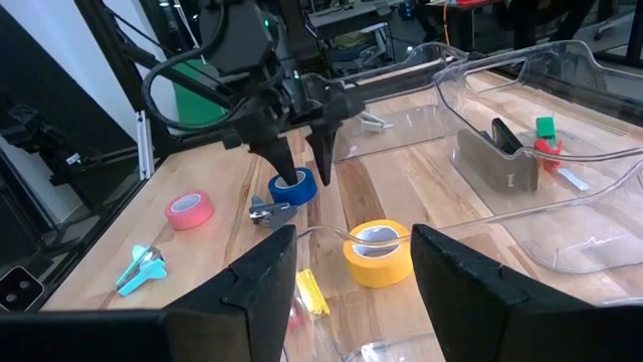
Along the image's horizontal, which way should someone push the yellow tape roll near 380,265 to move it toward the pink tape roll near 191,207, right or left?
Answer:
left
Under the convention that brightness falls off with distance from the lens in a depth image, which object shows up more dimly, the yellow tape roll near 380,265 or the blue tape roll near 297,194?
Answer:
the blue tape roll
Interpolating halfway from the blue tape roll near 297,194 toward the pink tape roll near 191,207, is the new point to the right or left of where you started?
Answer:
left
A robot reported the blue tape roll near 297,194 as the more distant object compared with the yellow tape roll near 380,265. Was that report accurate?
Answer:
yes
